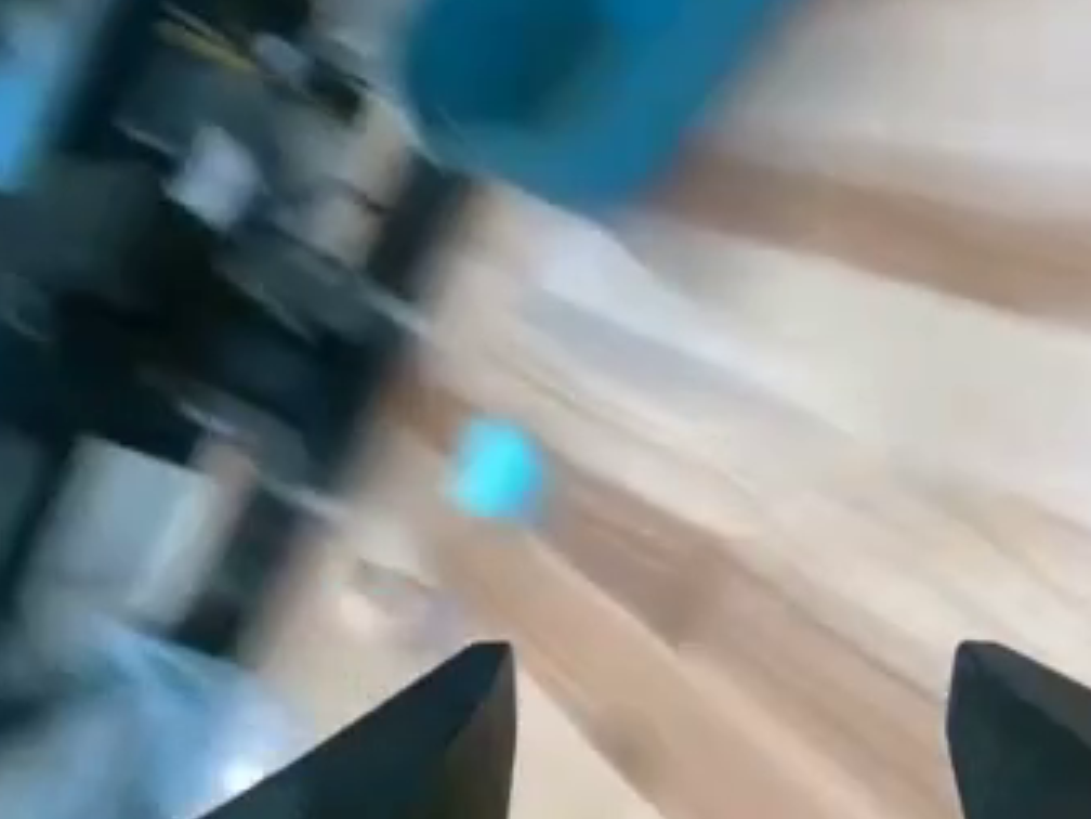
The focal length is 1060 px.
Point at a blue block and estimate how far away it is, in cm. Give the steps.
Location: (501, 469)
Edges: (493, 519), (506, 423)
Size in pixels = √((506 − 493)² + (519 − 423)²) = 97 px
Real size ≈ 3.9 cm
Distance from the camera = focal length × real size / size in pixels = 1060 × 3.9 / 97 = 42.6 cm
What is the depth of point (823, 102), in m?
0.37
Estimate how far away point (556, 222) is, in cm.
47.6
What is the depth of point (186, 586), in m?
0.60
